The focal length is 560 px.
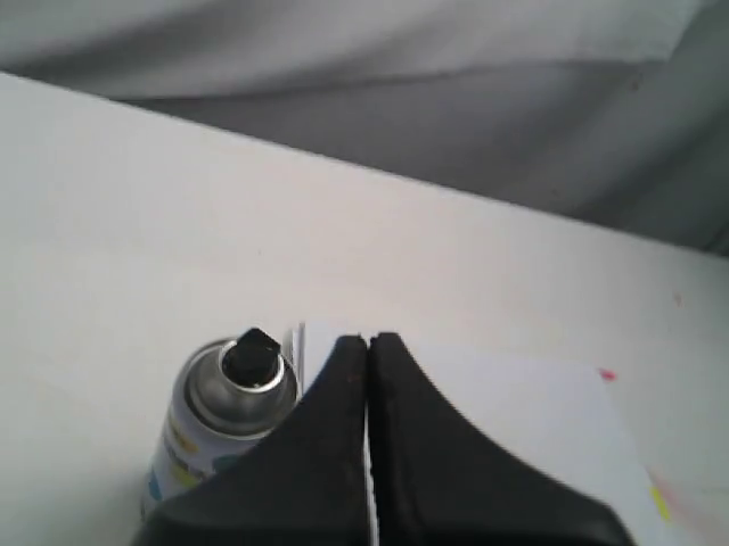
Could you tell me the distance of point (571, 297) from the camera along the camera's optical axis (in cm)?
65.1

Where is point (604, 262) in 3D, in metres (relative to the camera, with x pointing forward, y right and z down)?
(0.736, 0.316, 0.019)

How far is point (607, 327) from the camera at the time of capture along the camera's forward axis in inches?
24.87

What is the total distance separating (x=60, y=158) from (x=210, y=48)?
32.3cm

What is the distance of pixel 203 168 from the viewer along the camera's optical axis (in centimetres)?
59.1

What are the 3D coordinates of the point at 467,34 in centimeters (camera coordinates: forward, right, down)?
(86.0, 16.1, -32.5)

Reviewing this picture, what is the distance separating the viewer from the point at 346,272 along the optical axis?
0.549 m

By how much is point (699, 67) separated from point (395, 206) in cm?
65.5

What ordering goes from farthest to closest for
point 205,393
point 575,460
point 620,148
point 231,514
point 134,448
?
point 620,148 > point 575,460 > point 134,448 > point 205,393 > point 231,514

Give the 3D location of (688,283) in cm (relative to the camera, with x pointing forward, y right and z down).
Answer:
(77.4, 44.6, 5.0)

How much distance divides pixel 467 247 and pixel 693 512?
0.326m

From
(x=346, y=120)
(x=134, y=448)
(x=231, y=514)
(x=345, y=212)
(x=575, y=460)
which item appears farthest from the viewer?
(x=346, y=120)

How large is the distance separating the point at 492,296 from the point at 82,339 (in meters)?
0.393

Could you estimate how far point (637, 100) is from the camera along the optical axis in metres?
0.988

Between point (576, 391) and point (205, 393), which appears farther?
point (576, 391)

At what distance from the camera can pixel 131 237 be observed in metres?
0.487

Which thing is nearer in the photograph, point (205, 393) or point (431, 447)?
point (431, 447)

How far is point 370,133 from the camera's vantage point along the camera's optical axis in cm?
93.5

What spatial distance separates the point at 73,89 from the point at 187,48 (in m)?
0.166

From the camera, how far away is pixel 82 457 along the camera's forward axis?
34.3 cm

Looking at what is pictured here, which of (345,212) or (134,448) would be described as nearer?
(134,448)

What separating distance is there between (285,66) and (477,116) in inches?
13.51

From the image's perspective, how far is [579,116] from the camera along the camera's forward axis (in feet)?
3.278
